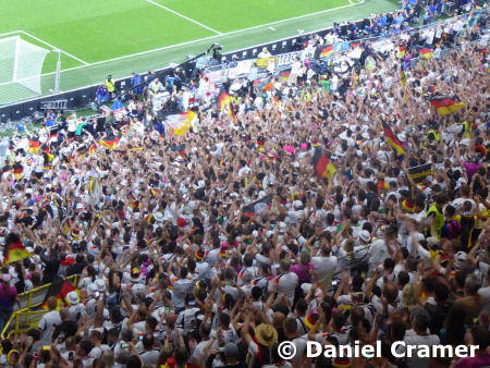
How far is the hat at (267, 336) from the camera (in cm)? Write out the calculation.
Opposite edges: (254, 334), (277, 334)
True span ≈ 34.5 cm
Span in the image = 277 - 254 = 23 px
Focal length ≈ 1620 px
Depth = focal length * true span / span in the image = 1620 * 34.5 / 23 = 2430.0 cm
